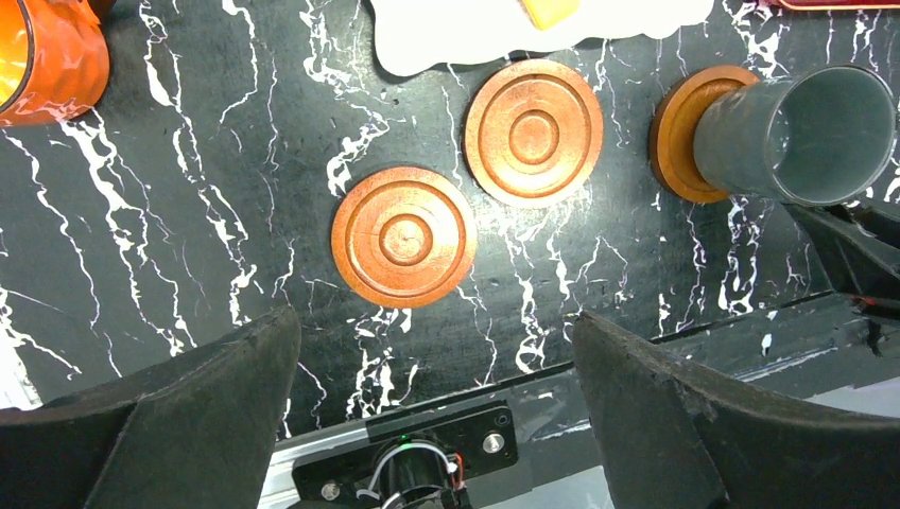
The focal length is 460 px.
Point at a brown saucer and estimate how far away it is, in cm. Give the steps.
Location: (535, 116)
Edges: (533, 59), (533, 207)
Apparent span = 207 - 59 = 148 px
Actual span ≈ 10.7 cm
Distance = focal length · actual span / apparent span = 460 · 10.7 / 148 = 33.3 cm
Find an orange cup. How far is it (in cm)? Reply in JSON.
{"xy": [54, 53], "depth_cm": 22.2}
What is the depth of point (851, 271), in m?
0.332
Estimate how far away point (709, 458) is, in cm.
7.3
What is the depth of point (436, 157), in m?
0.343
